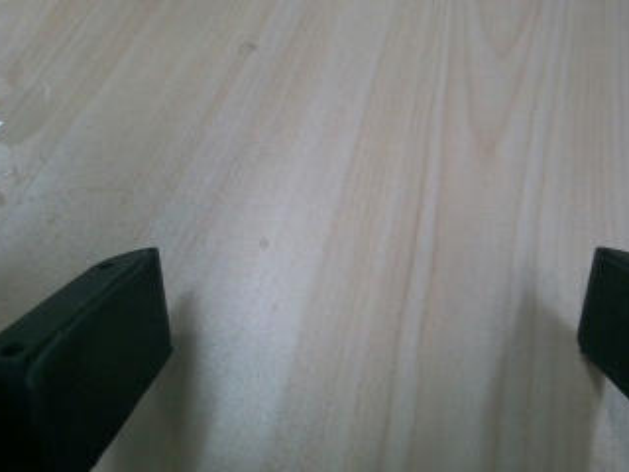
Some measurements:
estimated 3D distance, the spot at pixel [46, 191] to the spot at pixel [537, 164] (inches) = 5
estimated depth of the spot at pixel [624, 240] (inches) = 4
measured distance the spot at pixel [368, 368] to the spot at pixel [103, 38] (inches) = 5
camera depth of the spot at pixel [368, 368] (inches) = 4
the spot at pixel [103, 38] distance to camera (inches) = 6
